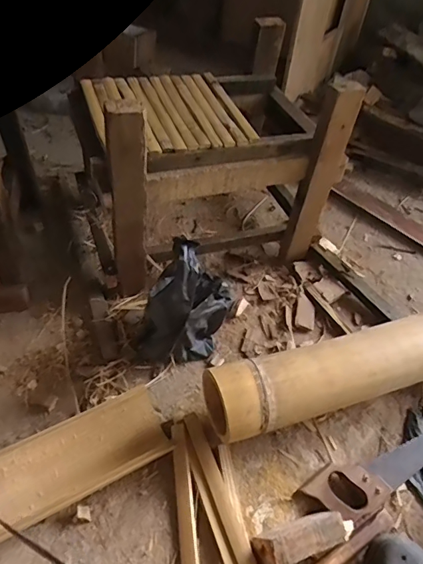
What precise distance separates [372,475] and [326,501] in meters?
0.108

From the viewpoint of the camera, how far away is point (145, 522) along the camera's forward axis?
2.175 feet

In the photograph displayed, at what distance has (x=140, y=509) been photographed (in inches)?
26.59

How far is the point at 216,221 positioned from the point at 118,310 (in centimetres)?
37.7

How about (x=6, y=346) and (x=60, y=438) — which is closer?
(x=60, y=438)

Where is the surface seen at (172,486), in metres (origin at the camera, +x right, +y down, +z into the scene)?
(-0.061, 0.319, 0.696)

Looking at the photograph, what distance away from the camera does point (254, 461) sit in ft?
2.433

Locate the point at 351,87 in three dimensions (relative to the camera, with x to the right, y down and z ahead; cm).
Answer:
(23.4, -32.6, 74.7)

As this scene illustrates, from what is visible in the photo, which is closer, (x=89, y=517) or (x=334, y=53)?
(x=89, y=517)

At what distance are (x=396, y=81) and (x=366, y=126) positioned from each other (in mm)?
353

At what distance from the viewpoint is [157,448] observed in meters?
0.727

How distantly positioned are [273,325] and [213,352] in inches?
5.80

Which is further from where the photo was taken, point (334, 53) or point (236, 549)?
point (334, 53)

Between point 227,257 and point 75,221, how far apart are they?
1.231 feet

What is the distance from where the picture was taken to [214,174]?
813 mm

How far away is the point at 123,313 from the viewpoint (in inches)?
35.86

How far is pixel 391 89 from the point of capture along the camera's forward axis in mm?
1573

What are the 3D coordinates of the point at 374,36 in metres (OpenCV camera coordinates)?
(0.579, -0.875, 1.587)

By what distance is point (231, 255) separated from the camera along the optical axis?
41.20 inches

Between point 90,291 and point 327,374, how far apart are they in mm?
511

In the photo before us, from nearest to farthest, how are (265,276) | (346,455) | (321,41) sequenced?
(346,455)
(265,276)
(321,41)

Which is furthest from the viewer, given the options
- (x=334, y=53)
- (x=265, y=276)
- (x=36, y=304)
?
(x=334, y=53)

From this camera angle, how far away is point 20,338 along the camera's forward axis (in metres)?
0.861
